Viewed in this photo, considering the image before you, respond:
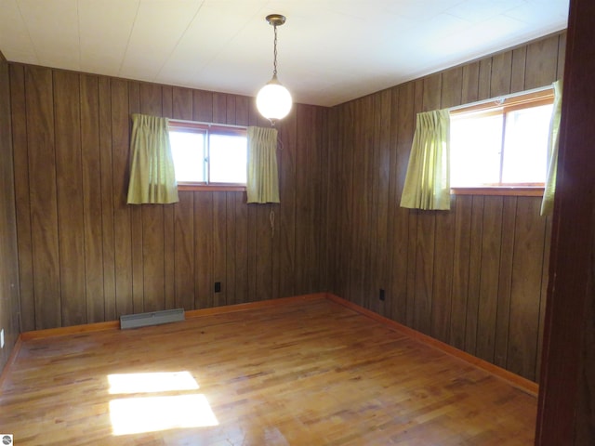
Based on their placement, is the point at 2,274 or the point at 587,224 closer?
the point at 587,224

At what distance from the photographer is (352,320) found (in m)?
4.13

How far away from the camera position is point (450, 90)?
3211 mm

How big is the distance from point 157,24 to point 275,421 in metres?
2.72

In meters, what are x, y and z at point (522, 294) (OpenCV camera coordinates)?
(1.68, 0.53, 2.71)

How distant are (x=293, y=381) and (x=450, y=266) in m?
1.70

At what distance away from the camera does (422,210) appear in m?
3.51

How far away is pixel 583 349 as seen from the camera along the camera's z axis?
1.75 ft

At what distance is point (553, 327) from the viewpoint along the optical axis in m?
0.58

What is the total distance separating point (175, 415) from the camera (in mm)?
2295

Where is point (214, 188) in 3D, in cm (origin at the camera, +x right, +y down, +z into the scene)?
(-95, -40, 416)

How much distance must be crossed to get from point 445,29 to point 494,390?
8.49 feet

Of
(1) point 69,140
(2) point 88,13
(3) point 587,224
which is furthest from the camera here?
(1) point 69,140

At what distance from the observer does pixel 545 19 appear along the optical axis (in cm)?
229

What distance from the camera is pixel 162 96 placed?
384cm

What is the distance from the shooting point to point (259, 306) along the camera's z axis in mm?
4512

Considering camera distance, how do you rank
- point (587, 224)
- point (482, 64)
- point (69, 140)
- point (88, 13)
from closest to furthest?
point (587, 224) < point (88, 13) < point (482, 64) < point (69, 140)

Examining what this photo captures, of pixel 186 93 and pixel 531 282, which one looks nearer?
pixel 531 282

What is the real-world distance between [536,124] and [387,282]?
203 cm

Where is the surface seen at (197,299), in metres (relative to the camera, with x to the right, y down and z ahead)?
(-1.15, 0.88, 4.17)

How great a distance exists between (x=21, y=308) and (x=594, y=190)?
4.23 metres

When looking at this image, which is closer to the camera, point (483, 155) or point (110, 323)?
point (483, 155)

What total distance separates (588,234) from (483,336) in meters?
2.86
